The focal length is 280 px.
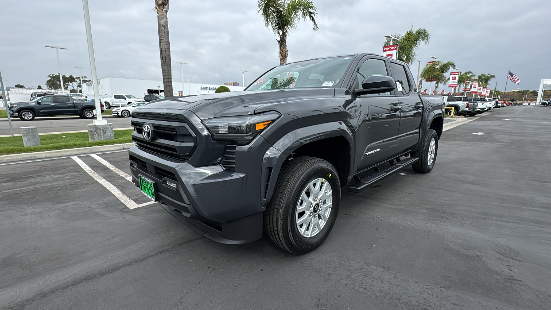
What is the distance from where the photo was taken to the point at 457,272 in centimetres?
227

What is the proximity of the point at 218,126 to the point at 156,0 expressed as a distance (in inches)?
344

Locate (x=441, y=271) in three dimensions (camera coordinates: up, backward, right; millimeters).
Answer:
(-957, -2293, 1368)

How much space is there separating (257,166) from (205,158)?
38cm

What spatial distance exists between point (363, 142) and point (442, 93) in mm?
48376

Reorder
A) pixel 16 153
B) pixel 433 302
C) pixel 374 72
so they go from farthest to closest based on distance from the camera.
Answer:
1. pixel 16 153
2. pixel 374 72
3. pixel 433 302

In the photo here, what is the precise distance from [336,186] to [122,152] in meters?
6.44

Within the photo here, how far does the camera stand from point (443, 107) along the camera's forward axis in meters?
5.56

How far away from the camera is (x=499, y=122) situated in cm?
1839

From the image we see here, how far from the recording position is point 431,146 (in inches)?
209

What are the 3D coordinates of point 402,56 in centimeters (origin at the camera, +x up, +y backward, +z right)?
(713, -2020, 921)

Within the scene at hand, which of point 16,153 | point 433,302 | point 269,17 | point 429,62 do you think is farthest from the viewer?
point 429,62

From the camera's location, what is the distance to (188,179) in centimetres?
195

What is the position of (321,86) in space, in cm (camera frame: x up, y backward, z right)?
(74, -303, 50)

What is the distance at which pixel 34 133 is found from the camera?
741 centimetres

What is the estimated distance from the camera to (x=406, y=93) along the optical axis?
4.28 meters

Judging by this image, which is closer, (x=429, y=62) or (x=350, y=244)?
(x=350, y=244)

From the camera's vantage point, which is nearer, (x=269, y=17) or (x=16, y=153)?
(x=16, y=153)

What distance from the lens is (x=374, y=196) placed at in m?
4.04

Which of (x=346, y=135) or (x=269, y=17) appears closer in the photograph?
(x=346, y=135)

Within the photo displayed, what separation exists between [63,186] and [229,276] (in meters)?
3.75

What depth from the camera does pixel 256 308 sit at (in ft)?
6.28

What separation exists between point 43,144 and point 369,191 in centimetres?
887
